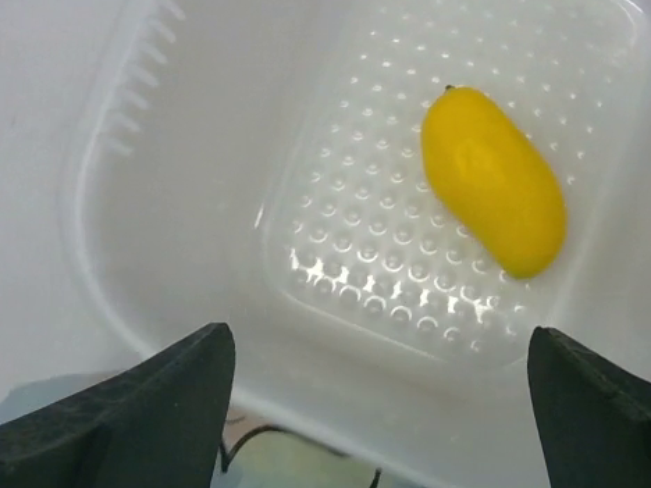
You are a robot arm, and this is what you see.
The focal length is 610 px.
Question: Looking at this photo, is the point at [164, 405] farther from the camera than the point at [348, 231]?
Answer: No.

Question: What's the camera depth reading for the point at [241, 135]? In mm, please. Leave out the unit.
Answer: 367

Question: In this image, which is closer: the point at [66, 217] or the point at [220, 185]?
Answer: point at [66, 217]

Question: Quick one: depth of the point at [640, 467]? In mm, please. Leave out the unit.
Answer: 78

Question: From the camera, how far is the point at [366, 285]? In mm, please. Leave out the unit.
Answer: 383

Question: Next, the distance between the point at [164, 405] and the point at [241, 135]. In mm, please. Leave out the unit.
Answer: 278

